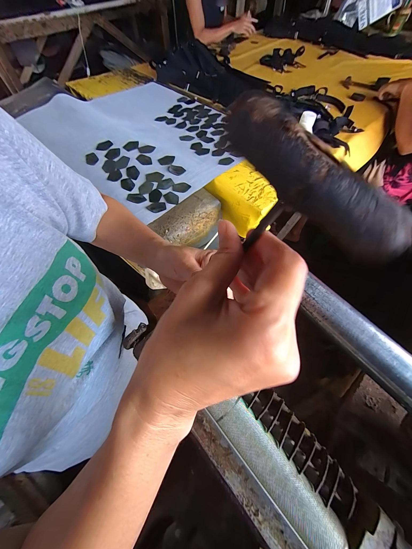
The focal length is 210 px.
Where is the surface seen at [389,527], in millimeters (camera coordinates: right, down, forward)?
(160, 221, 181)

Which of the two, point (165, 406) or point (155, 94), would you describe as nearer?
point (165, 406)

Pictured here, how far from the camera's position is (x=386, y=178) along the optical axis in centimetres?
102.3

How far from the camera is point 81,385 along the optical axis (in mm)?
242

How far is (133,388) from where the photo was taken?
0.367 feet

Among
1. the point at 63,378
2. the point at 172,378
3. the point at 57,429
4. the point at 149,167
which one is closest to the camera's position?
the point at 172,378

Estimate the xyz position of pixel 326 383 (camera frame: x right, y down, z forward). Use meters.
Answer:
(0.405, 0.367, 0.700)

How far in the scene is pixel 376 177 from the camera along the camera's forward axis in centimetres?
104.6

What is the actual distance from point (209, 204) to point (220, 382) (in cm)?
60.1

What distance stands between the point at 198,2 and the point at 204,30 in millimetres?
188

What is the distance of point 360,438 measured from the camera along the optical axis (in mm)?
357

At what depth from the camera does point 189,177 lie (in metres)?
0.654

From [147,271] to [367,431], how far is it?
0.586 metres

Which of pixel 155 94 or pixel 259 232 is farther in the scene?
pixel 155 94

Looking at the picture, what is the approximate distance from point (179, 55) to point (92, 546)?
154.0 cm

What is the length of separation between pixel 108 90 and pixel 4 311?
1.342 metres

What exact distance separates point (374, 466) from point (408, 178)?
47.08 inches

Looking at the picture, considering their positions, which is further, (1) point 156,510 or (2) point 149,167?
(1) point 156,510

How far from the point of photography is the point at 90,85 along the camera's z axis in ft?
3.412

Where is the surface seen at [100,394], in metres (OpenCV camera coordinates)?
(-0.148, 0.168, 0.290)

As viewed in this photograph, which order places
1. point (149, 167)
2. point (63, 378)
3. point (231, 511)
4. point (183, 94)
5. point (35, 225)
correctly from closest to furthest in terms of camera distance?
point (35, 225) → point (63, 378) → point (149, 167) → point (231, 511) → point (183, 94)

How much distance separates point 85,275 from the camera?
23.7 centimetres

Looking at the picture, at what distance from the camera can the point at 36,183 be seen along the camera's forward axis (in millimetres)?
202
